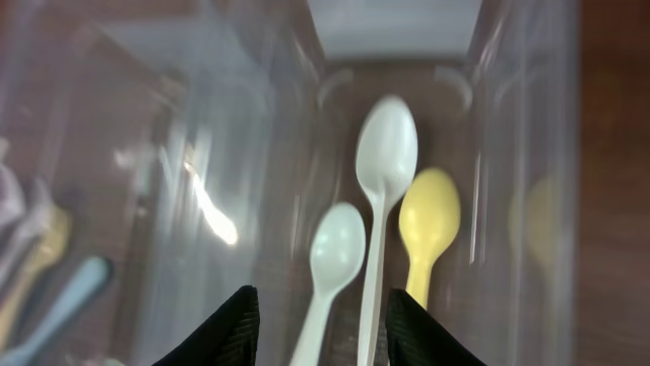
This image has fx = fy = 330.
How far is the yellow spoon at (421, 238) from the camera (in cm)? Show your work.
Actual size ≈ 2.7 cm
Opposite edges: (402, 238), (454, 238)
Apparent size = 454 - 402 = 52 px
Depth = focal length · actual size / apparent size = 330 · 2.7 / 52 = 17.1 cm
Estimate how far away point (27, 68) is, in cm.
32.4
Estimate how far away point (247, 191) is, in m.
0.239
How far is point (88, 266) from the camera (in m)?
0.258
